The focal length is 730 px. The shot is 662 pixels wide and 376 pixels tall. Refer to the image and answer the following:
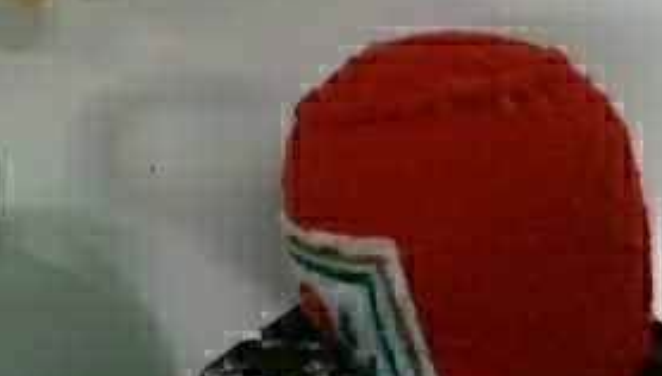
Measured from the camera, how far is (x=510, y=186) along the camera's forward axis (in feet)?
0.409

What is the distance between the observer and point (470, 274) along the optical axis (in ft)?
0.415

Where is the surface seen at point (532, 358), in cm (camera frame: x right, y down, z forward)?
(3.6, 3.0, 13.1)

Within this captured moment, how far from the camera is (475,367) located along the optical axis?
0.131 metres

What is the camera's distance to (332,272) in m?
0.129

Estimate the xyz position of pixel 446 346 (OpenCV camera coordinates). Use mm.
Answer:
(20, 28, 129)

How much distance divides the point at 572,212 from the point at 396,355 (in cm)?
3.9

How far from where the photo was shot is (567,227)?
0.127 meters

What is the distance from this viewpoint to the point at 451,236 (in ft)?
0.412

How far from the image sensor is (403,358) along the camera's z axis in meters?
0.129

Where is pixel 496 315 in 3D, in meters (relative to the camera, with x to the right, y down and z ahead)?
(0.029, 0.022, 0.129)

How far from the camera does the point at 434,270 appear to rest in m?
0.126

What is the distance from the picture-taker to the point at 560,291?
129 mm
